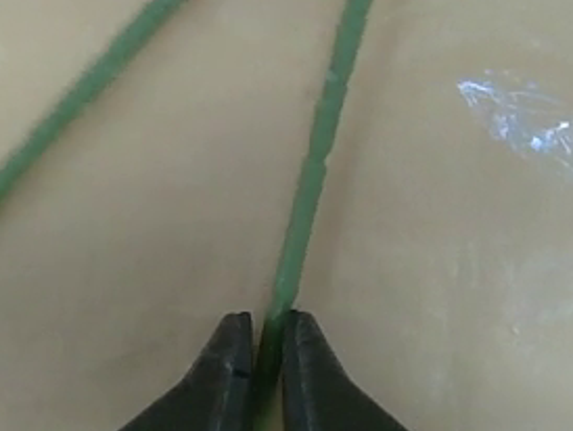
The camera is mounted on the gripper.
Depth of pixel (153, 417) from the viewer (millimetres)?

The depth is 95 millimetres.

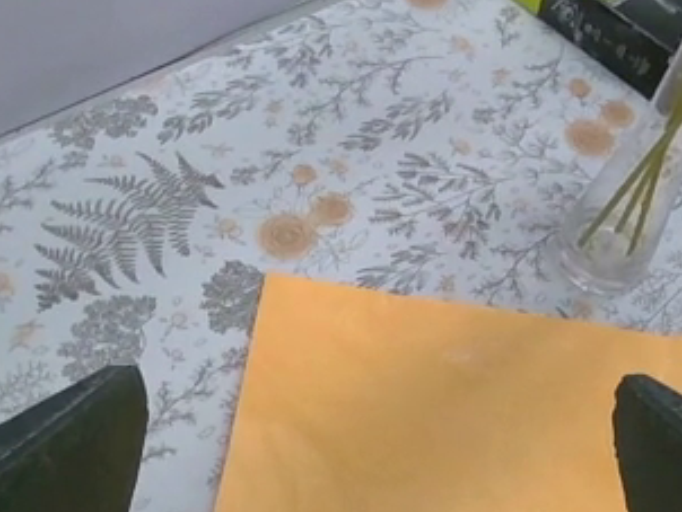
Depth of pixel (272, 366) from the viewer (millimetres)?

The depth is 566 millimetres.

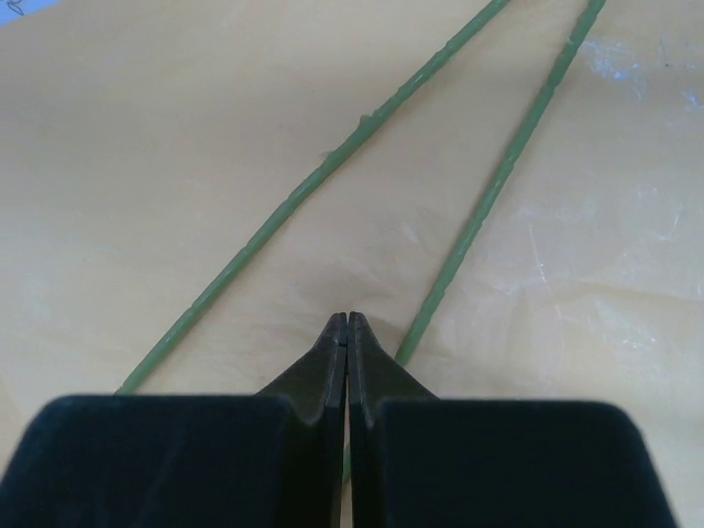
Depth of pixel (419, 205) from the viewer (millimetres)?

The depth is 151 millimetres.

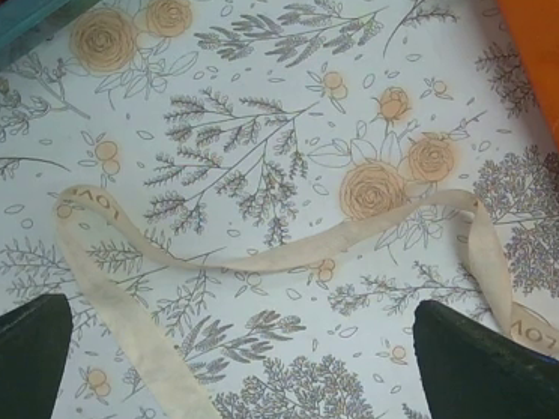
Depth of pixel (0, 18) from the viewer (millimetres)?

The depth is 255 millimetres.

